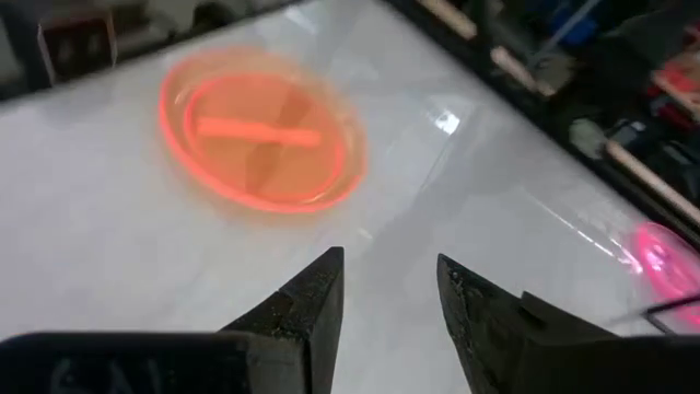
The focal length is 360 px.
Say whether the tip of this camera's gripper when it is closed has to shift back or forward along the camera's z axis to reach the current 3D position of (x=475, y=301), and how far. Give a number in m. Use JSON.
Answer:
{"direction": "back", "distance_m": 0.032}

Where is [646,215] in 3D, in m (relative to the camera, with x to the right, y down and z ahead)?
(0.430, 0.023, 0.509)

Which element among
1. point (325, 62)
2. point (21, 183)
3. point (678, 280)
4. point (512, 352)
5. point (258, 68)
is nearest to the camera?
point (512, 352)

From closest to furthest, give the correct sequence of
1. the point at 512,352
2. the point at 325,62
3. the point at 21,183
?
the point at 512,352, the point at 21,183, the point at 325,62

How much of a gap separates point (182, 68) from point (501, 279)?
313 millimetres

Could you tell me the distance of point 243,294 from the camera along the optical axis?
20.6 centimetres

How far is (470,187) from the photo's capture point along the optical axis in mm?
360

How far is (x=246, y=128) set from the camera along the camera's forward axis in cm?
26.8

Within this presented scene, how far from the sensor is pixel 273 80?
30.8 cm

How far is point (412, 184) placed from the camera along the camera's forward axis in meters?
0.322

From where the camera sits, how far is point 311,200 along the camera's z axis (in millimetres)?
256

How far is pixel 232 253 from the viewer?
0.708 feet

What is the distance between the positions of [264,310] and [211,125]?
0.724ft

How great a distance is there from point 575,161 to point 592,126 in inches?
2.06

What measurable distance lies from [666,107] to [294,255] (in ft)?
10.114

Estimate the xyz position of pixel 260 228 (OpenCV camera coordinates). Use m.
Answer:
(-0.060, 0.019, 0.234)

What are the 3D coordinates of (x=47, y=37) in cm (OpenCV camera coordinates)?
(-17.0, -9.0, 19.6)

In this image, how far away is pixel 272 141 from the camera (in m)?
0.272

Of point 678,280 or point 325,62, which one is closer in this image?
point 325,62

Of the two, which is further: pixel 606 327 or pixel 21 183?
pixel 606 327

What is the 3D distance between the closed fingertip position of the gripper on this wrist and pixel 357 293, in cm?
13.7

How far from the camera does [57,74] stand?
0.215m

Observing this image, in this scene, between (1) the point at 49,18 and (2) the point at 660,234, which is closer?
(1) the point at 49,18

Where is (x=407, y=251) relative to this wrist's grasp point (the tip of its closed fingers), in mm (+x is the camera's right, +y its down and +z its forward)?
(33, 22, 167)

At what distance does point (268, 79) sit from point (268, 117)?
0.146 ft

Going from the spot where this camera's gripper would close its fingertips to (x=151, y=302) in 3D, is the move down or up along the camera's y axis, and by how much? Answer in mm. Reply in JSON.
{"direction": "down", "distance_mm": 36}
